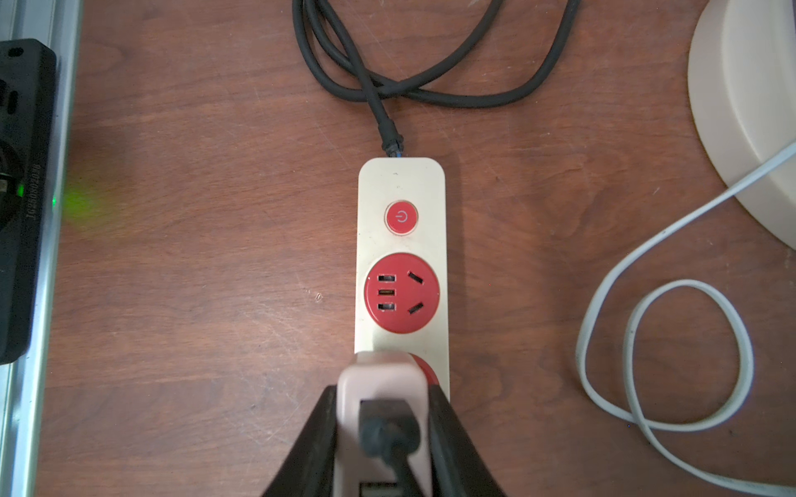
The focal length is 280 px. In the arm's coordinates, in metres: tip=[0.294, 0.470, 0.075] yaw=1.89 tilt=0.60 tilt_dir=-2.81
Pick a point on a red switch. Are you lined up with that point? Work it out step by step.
Red switch: pixel (402, 213)
Going straight down, the gripper lands at: (386, 403)
Error right in the image ≈ 0.007 m
Error up in the image ≈ 0.072 m
Image right, in the arm's axes = (cos(yaw), sin(yaw)) = (cos(1.89), sin(1.89)) = (-0.314, 0.949)
Image up, in the arm's axes = (-sin(yaw), cos(yaw)) = (-0.949, -0.314)
Move = error right × image right + error up × image up = 0.007 × (-0.314, 0.949) + 0.072 × (-0.949, -0.314) = (-0.071, -0.016) m
Target = tip + move = (0.294, 0.470) + (-0.071, -0.016) = (0.223, 0.454) m
Length of the move = √((-0.071)² + (-0.016)²) = 0.073 m
Lined up (within 0.02 m)? 0.073 ≥ 0.02, so no
